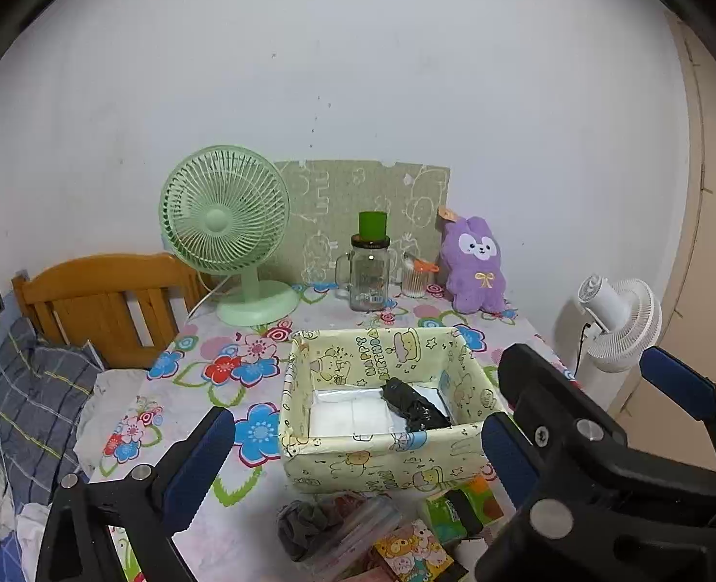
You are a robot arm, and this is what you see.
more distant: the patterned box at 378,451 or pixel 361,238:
pixel 361,238
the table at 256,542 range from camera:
7 inches
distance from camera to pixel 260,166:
15 inches
